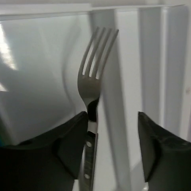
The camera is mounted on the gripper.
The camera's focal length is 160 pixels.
- Looking at this frame, should the TCP go left to align with the dark riveted handle @ (88,161)? Write 1 for yes and 0 for no.
- 1
- Please estimate how far the tray divider @ (113,60) lies ahead of the gripper tips along its pointing axis.
- 4.6 cm.
